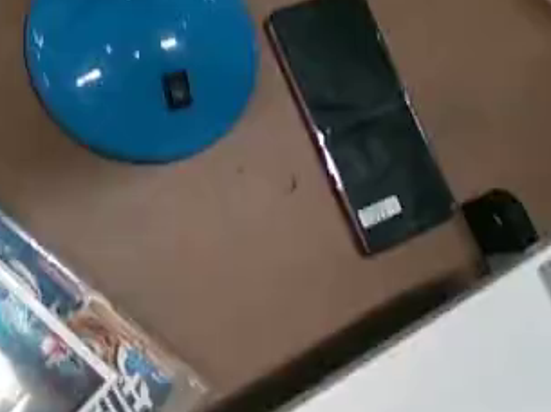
What is the depth value of the spot at pixel (403, 344)? [mm] Leave out the unit. 326
Which lies at a shorter distance from the camera: the spot at pixel (24, 351) or the spot at pixel (412, 98)? spot at pixel (24, 351)
i need the depth for the spot at pixel (271, 302)
[mm] Leave out the unit. 428
Along the viewing direction, how far away is the spot at pixel (317, 33)? [mm] Leave out the unit. 460
